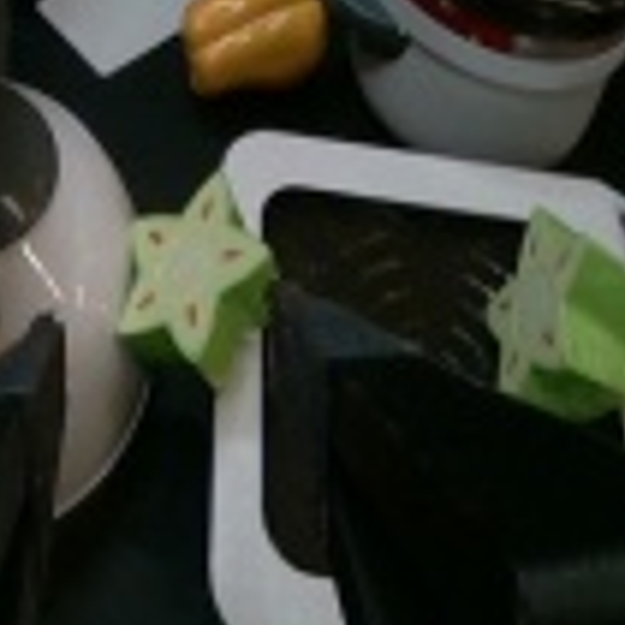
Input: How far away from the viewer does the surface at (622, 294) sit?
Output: ~0.332 metres
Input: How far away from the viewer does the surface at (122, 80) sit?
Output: ~0.466 metres
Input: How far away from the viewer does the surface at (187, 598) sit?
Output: ~0.323 metres
